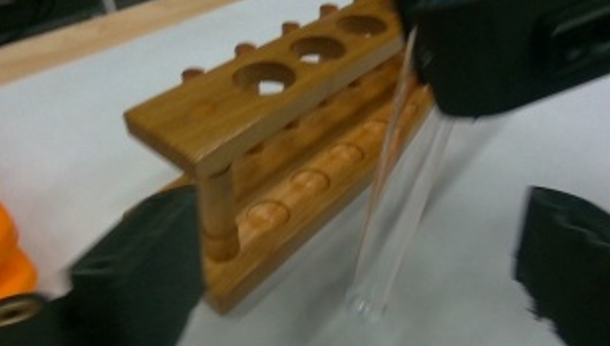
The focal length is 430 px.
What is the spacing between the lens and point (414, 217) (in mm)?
113

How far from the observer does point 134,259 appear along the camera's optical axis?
0.069 meters

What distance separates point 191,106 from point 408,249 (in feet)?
0.406

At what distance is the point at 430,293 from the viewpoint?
0.189 meters

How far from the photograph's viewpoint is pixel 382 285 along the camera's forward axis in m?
0.126

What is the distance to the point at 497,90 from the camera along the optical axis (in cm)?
7.8

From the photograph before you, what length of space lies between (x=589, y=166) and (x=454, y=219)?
107mm

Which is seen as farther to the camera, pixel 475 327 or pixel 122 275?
pixel 475 327

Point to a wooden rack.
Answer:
(297,126)

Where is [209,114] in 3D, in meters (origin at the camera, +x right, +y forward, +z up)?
(-0.030, 0.138, 0.018)

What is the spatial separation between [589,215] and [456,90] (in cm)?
3.4

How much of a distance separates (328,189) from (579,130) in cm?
19.0

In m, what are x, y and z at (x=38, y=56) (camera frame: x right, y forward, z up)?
(-0.221, 0.371, 0.096)

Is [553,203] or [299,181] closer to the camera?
[553,203]

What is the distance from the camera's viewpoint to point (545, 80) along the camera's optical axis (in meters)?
0.078

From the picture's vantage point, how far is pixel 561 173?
0.825 ft

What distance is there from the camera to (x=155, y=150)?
134mm
